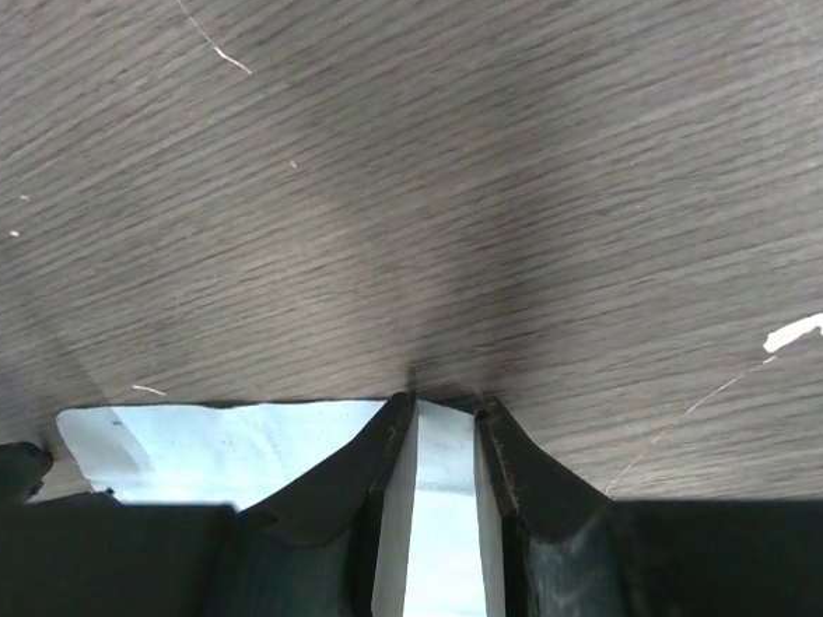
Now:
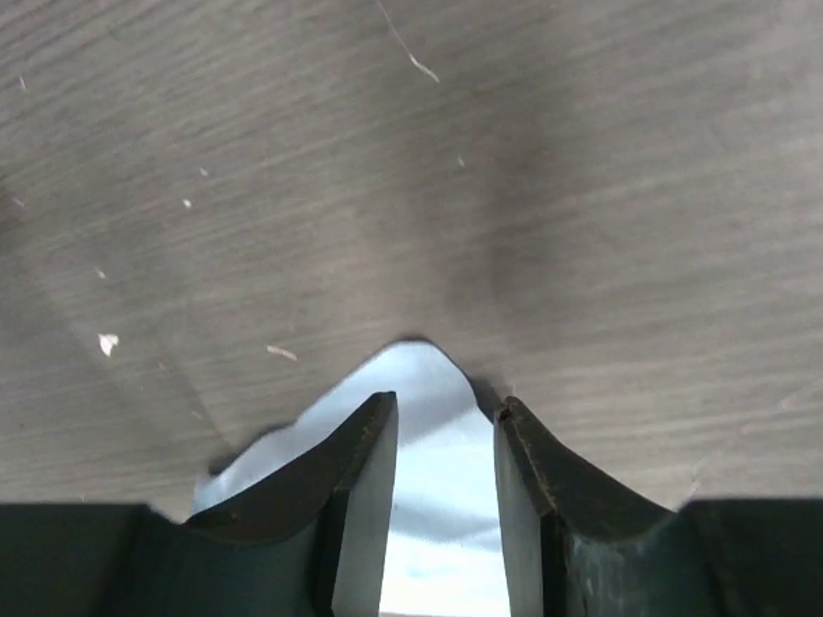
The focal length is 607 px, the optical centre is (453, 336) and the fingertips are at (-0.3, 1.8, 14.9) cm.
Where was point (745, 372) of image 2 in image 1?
[652, 373]
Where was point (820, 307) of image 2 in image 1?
[715, 297]
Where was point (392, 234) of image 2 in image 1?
[238, 251]
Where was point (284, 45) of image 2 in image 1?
[77, 46]
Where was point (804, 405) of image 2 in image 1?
[712, 405]
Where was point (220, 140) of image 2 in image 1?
[33, 160]
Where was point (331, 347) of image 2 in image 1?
[201, 380]
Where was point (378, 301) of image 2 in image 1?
[238, 327]
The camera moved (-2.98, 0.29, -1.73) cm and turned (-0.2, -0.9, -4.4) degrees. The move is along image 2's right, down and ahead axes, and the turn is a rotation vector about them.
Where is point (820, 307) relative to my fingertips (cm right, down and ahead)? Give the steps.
Match in image 1: (715, 297)
Lens distortion: small
Without the rotation = (715, 297) rotated by (0.2, 0.9, 4.4) degrees = (729, 315)
Shift in x = 729 - 820 = -91 px
Pixels from centre = 729 - 453 = 276 px
Depth = (focal length * move right - pixels from centre * move ahead) / shift = (607 * (-2.98) - 276 * (-1.73)) / (-91) = (-1808.86 - (-477.48)) / (-91) = -1331.38 / (-91) = 14.6 cm
Right of the camera = (x - centre x) * depth / focal length = (820 - 453) * 14.6 / 607 = 8.8 cm
Down from the camera = (y - centre y) * depth / focal length = (307 - 336) * 14.6 / 607 = -0.7 cm
Offset = (right, down, depth) - fingertips = (8.8, -0.7, 14.6) - (-0.3, 1.8, 14.9) = (9.1, -2.5, -0.3) cm
If I closed now, would that point be between the fingertips? no
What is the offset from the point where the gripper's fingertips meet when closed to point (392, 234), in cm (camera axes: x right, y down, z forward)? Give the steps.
Match in image 1: (238, 251)
Lens distortion: small
Without the rotation = (238, 251) rotated by (0.2, 0.9, 4.4) degrees = (256, 233)
Shift in x = 256 - 392 = -136 px
Pixels from centre = 256 - 453 = -197 px
Depth = (focal length * move right - pixels from centre * move ahead) / shift = (607 * (-2.98) - (-197) * (-1.73)) / (-136) = (-1808.86 - 340.81) / (-136) = -2149.67 / (-136) = 15.8 cm
Right of the camera = (x - centre x) * depth / focal length = (392 - 453) * 15.8 / 607 = -1.6 cm
Down from the camera = (y - centre y) * depth / focal length = (234 - 336) * 15.8 / 607 = -2.7 cm
Offset = (right, down, depth) - fingertips = (-1.6, -2.7, 15.8) - (-0.3, 1.8, 14.9) = (-1.3, -4.5, 0.9) cm
If I closed now, would that point be between the fingertips? no
